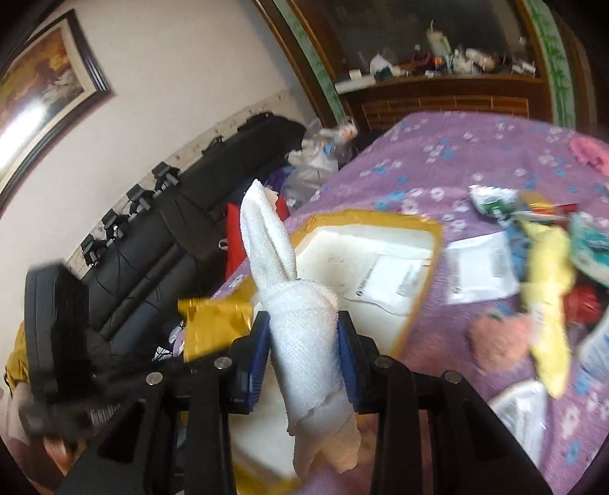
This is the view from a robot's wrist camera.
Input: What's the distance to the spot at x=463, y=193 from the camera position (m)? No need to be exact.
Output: 0.25 meters
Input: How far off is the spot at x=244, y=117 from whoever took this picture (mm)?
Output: 1330 millimeters
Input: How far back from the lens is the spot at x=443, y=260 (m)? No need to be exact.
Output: 0.23 meters
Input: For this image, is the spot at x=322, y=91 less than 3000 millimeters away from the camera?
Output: yes
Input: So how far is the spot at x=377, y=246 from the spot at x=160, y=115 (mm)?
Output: 1396 millimeters
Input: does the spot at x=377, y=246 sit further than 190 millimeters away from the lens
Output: yes
